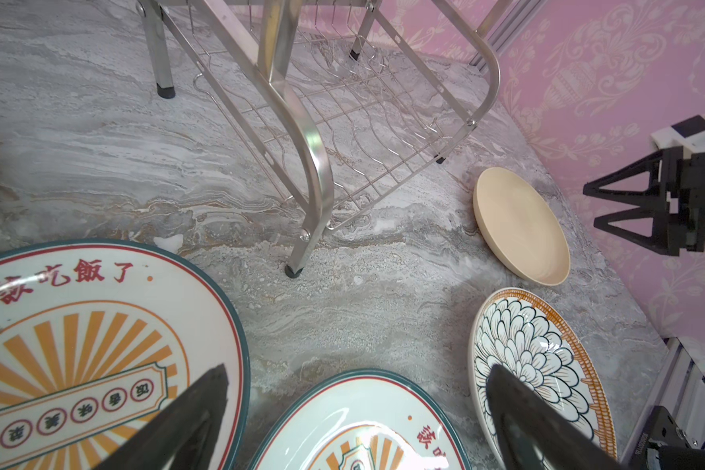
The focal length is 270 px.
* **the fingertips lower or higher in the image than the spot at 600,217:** lower
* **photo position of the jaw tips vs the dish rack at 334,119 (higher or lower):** lower
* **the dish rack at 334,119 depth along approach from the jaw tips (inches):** 13.8
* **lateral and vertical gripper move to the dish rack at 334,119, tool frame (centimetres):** left by 2.7, up by 4.4
